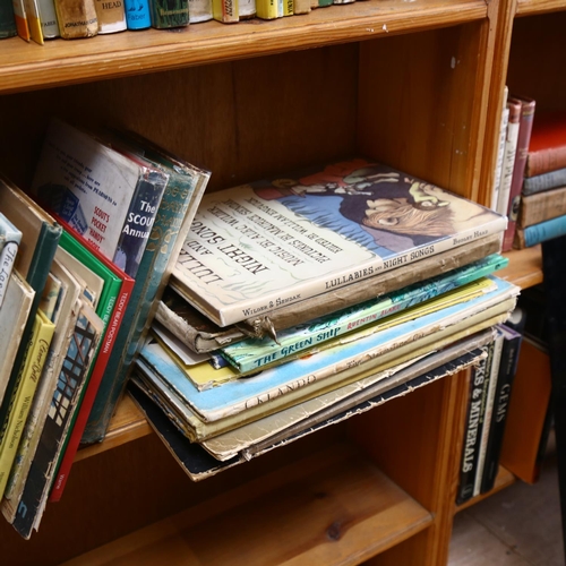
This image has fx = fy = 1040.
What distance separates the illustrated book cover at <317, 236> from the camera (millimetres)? Maybe 1050 mm.
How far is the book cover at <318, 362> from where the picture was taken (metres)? Maybe 1.000 m.
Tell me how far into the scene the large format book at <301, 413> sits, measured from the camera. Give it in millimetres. Maybe 999 mm.
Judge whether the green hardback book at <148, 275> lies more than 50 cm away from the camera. Yep.
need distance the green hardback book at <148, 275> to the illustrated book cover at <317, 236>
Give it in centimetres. About 20.3 cm.
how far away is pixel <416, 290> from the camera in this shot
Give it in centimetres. It's roughly 104.4 cm from the lens.
